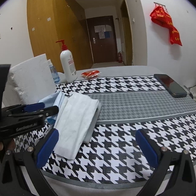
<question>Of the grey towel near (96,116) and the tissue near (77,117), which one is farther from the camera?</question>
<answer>the grey towel</answer>
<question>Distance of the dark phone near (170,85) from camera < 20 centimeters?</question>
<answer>no</answer>
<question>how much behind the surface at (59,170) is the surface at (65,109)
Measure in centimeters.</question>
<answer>around 6.5 centimeters</answer>
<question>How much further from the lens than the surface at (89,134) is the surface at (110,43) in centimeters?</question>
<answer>around 304.4 centimeters</answer>
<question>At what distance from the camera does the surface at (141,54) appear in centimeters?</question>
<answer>around 128.1 centimeters</answer>
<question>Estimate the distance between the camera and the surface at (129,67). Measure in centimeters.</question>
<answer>around 45.0 centimeters</answer>
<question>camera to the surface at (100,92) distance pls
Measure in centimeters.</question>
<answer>around 28.7 centimeters</answer>
